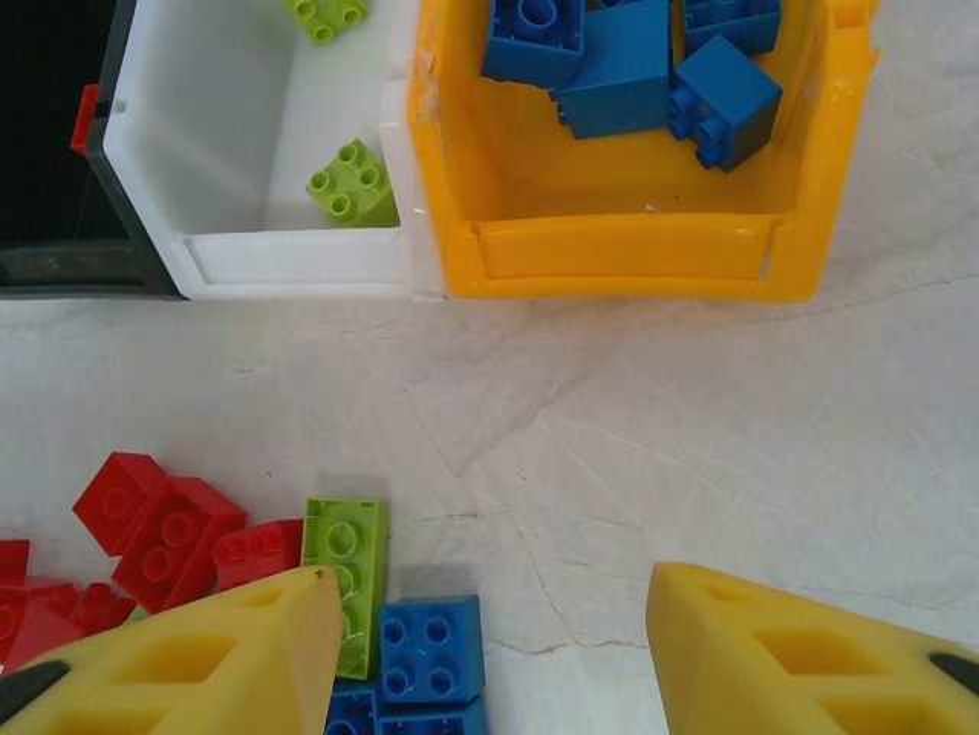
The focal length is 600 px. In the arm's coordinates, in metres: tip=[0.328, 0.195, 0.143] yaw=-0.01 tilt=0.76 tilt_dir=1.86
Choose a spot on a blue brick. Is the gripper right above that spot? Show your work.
Blue brick: pixel (725, 100)
Going straight down, the gripper lands at: (592, 556)
Gap right in the image ~ 0.057 m
Gap up in the image ~ 0.145 m
Image right, in the arm's axes = (cos(yaw), sin(yaw)) = (cos(-0.01), sin(-0.01)) = (1.000, -0.010)
Image up, in the arm's axes = (-sin(yaw), cos(yaw)) = (0.010, 1.000)
Move = gap right * image right + gap up * image up = 0.057 * (1.000, -0.010) + 0.145 * (0.010, 1.000) = (0.058, 0.144) m
Target = tip + move = (0.328, 0.195) + (0.058, 0.144) = (0.386, 0.339) m
Length of the move = sqrt(0.058**2 + 0.144**2) = 0.155 m
Lined up (within 0.02 m)? 0.155 >= 0.02, so no
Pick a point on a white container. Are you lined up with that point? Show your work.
White container: pixel (233, 107)
Going straight down, the gripper lands at: (592, 556)
Gap right in the image ~ -0.138 m
Gap up in the image ~ 0.188 m
Image right, in the arm's axes = (cos(yaw), sin(yaw)) = (cos(-0.01), sin(-0.01)) = (1.000, -0.010)
Image up, in the arm's axes = (-sin(yaw), cos(yaw)) = (0.010, 1.000)
Move = gap right * image right + gap up * image up = -0.138 * (1.000, -0.010) + 0.188 * (0.010, 1.000) = (-0.136, 0.189) m
Target = tip + move = (0.328, 0.195) + (-0.136, 0.189) = (0.192, 0.384) m
Length of the move = sqrt((-0.136)**2 + 0.189**2) = 0.233 m
Lined up (within 0.02 m)? 0.233 >= 0.02, so no
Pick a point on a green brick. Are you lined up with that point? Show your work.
Green brick: pixel (344, 532)
Going straight down, the gripper lands at: (592, 556)
Gap right in the image ~ -0.094 m
Gap up in the image ~ 0.009 m
Image right, in the arm's axes = (cos(yaw), sin(yaw)) = (cos(-0.01), sin(-0.01)) = (1.000, -0.010)
Image up, in the arm's axes = (-sin(yaw), cos(yaw)) = (0.010, 1.000)
Move = gap right * image right + gap up * image up = -0.094 * (1.000, -0.010) + 0.009 * (0.010, 1.000) = (-0.094, 0.010) m
Target = tip + move = (0.328, 0.195) + (-0.094, 0.010) = (0.234, 0.205) m
Length of the move = sqrt((-0.094)**2 + 0.010**2) = 0.095 m
Lined up (within 0.02 m)? 0.095 >= 0.02, so no
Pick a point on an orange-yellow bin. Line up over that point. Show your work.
Orange-yellow bin: pixel (705, 230)
Going straight down, the gripper lands at: (592, 556)
Gap right in the image ~ 0.045 m
Gap up in the image ~ 0.094 m
Image right, in the arm's axes = (cos(yaw), sin(yaw)) = (cos(-0.01), sin(-0.01)) = (1.000, -0.010)
Image up, in the arm's axes = (-sin(yaw), cos(yaw)) = (0.010, 1.000)
Move = gap right * image right + gap up * image up = 0.045 * (1.000, -0.010) + 0.094 * (0.010, 1.000) = (0.046, 0.094) m
Target = tip + move = (0.328, 0.195) + (0.046, 0.094) = (0.374, 0.289) m
Length of the move = sqrt(0.046**2 + 0.094**2) = 0.105 m
Lined up before moving (within 0.02 m)? 0.105 >= 0.02, so no
